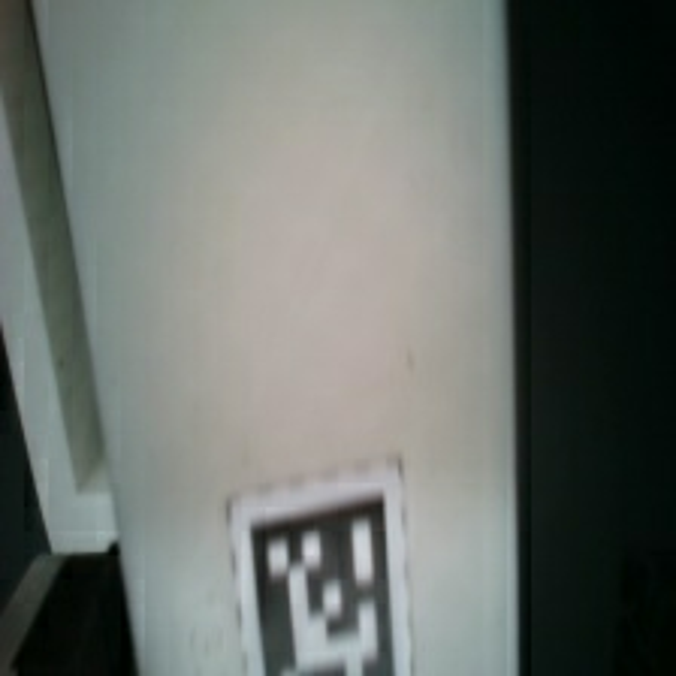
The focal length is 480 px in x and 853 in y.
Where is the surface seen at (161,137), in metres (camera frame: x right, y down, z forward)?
(-0.023, -0.014, 0.061)

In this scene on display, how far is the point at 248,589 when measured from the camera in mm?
73

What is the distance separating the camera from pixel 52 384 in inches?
9.03

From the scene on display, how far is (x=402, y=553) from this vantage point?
73 mm

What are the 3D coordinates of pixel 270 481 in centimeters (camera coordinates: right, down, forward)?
(-1.1, 1.2, 7.0)

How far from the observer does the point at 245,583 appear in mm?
73

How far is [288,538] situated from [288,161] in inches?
1.23

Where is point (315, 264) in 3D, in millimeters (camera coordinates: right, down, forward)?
(-4, -5, 65)

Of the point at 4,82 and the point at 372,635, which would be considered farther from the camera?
the point at 4,82

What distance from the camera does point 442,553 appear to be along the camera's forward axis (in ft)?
0.241

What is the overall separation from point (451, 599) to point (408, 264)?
31 millimetres

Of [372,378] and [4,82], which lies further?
[4,82]

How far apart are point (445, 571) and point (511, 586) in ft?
0.036

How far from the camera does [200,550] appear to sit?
0.236ft

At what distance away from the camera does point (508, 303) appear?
66 millimetres

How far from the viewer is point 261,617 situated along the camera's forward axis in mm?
73

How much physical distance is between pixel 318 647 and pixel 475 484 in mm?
28

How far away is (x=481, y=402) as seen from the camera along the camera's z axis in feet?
0.226

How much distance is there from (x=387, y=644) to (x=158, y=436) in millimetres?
39

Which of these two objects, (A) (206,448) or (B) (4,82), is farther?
(B) (4,82)
